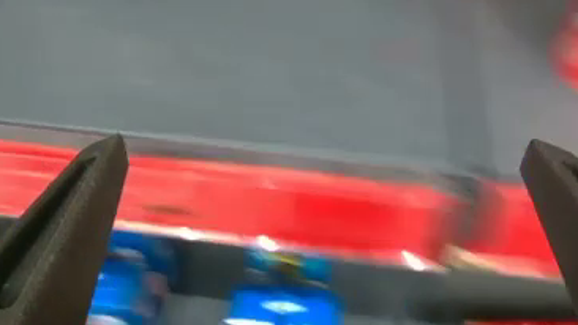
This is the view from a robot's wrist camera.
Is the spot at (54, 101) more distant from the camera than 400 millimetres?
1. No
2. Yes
1
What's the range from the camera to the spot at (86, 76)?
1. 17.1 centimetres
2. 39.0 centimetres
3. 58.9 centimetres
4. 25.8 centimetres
4
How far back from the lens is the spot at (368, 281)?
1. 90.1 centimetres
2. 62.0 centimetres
2
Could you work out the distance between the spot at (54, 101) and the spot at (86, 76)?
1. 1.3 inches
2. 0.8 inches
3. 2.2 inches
2
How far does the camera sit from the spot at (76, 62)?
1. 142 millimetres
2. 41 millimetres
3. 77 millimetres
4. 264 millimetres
4
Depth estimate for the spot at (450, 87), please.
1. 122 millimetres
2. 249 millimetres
2
